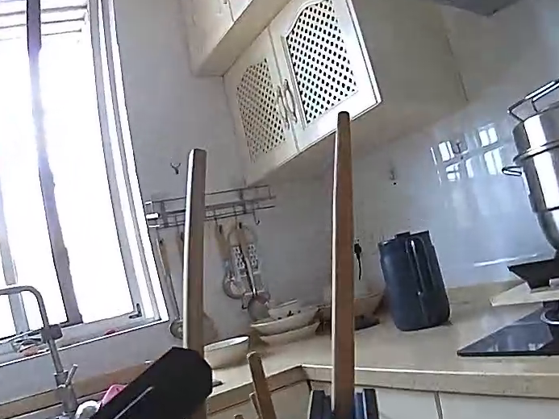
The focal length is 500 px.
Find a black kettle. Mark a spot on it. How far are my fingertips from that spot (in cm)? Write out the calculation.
Where the fingertips would meet: pixel (346, 416), depth ≈ 12.9 cm
Black kettle: pixel (409, 260), depth ≈ 116.1 cm
Forward = object depth - fingertip depth = 116.1 - 12.9 = 103.2 cm
Right of the fingertips ≈ 15.7 cm
Down from the fingertips ≈ -8.0 cm
Straight-line distance = sqrt(forward^2 + right^2 + down^2) = sqrt(103.2^2 + 15.7^2 + (-8.0)^2) = 104.7 cm
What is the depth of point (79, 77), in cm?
150.5
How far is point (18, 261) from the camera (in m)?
1.344
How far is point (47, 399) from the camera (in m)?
1.214
